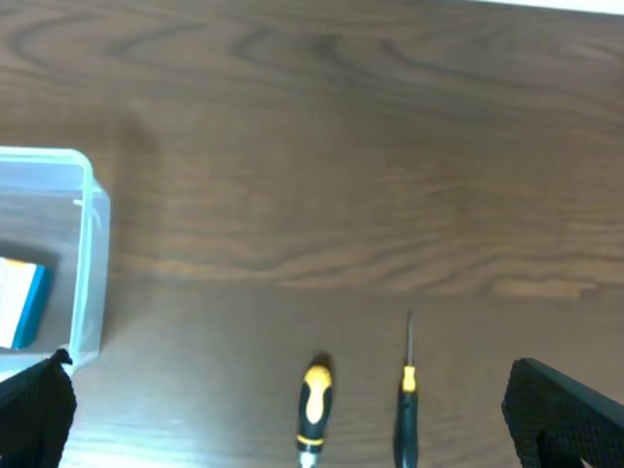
Who is nearer to the camera, the spot at (224, 38) or the spot at (23, 270)? The spot at (23, 270)
Say the depth of the spot at (312, 369). 0.428 meters
i need the depth for the spot at (161, 414) 0.422 meters
the depth at the spot at (140, 294)? 0.439 meters
